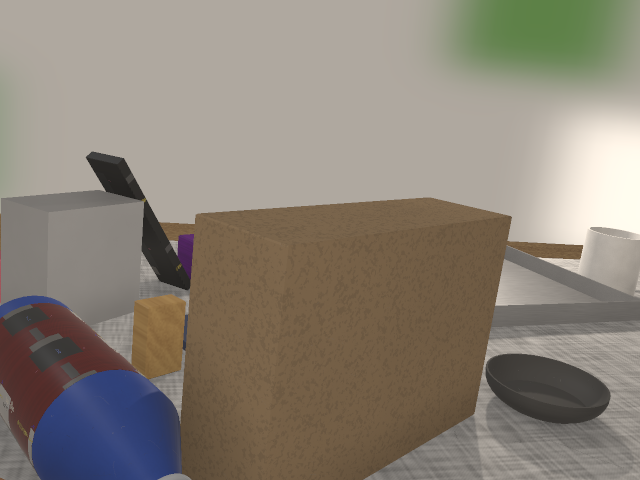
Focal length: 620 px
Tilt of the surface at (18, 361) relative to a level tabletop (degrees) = 49
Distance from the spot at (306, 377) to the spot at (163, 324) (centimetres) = 18.2
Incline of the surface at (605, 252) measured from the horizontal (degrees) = 90
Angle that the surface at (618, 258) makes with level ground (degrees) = 90
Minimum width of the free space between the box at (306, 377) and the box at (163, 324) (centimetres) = 10.7
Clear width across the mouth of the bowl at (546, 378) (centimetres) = 8.8
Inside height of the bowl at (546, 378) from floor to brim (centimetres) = 1.8
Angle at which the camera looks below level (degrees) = 13
